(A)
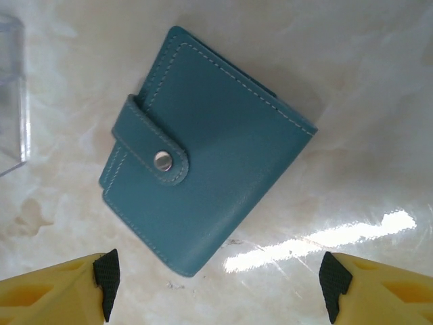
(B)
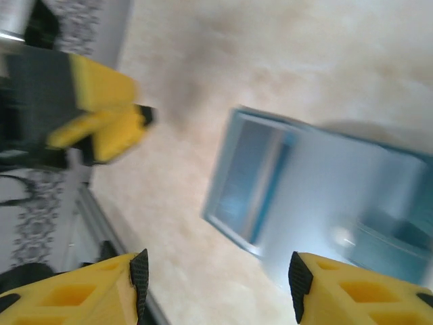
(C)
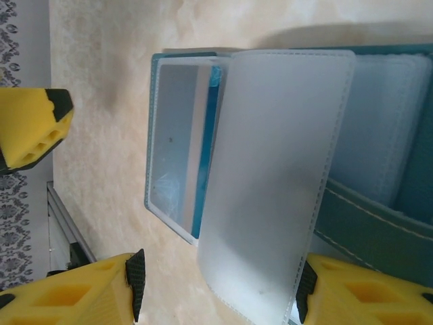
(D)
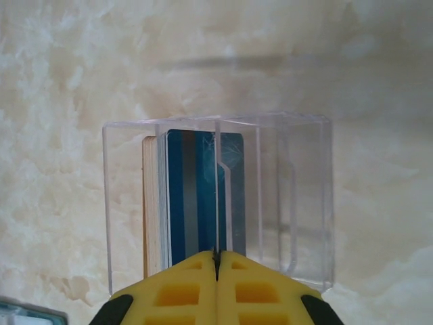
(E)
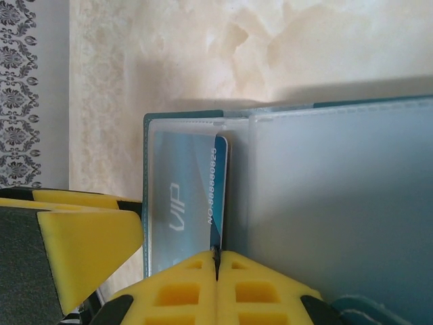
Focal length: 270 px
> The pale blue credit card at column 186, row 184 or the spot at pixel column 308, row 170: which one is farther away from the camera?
the pale blue credit card at column 186, row 184
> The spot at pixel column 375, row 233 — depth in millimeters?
approximately 62 millimeters
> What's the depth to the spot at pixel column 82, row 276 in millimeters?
approximately 91 millimeters
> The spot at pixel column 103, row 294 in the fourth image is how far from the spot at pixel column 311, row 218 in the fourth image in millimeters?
approximately 203 millimeters
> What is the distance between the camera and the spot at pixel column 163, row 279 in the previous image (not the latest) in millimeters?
approximately 71 millimeters
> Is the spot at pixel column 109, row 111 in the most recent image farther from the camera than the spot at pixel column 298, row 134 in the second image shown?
yes
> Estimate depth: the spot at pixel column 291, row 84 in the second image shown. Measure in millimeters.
approximately 197 millimeters
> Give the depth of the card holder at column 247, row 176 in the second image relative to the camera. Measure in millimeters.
approximately 206 millimeters
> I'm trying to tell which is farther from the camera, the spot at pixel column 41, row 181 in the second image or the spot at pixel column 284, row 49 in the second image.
the spot at pixel column 41, row 181 in the second image
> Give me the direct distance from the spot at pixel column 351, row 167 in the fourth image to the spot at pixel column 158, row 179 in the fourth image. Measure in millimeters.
approximately 111 millimeters
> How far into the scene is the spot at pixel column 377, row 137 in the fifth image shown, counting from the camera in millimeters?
approximately 63 millimeters
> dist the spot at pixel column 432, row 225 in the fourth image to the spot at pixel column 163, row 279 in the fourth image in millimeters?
approximately 145 millimeters
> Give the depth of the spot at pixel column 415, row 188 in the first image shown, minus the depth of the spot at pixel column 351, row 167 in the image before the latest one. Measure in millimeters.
-46 millimeters
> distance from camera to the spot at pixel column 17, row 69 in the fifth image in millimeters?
approximately 401 millimeters
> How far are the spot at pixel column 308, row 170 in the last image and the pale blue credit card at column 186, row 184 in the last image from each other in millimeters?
approximately 61 millimeters
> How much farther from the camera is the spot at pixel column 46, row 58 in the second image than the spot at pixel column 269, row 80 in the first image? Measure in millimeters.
34 millimeters
